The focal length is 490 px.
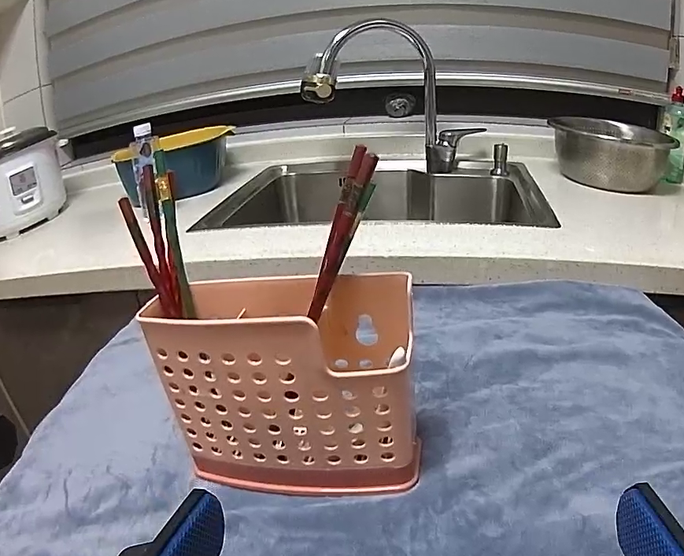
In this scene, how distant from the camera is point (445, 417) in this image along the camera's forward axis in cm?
38.6

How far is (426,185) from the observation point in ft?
3.336

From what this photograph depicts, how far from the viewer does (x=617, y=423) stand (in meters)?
0.346

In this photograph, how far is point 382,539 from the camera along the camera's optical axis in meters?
0.286

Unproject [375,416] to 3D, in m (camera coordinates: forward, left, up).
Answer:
(0.302, -0.021, -0.088)

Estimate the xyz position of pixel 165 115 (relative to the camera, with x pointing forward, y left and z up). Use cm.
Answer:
(124.7, 49.7, 46.0)

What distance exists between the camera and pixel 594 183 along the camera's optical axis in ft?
2.731

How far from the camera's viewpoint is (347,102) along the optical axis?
1163 mm

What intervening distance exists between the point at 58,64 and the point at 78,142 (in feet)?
0.860

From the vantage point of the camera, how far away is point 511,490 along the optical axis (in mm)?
304

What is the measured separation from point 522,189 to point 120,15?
1.134 m

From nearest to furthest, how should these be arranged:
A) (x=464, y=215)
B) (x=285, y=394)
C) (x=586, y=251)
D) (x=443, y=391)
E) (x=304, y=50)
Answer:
(x=285, y=394), (x=443, y=391), (x=586, y=251), (x=464, y=215), (x=304, y=50)

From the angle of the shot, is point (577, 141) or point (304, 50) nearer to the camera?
point (577, 141)

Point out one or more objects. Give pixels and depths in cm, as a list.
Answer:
- towel [537,420]: 36.2 cm
- basket [293,396]: 30.6 cm
- steel colander [612,152]: 77.2 cm

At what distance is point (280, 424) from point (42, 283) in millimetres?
638

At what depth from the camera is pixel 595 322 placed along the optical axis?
49.2 centimetres

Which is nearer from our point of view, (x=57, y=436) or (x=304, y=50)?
(x=57, y=436)

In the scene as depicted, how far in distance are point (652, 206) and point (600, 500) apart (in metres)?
0.660
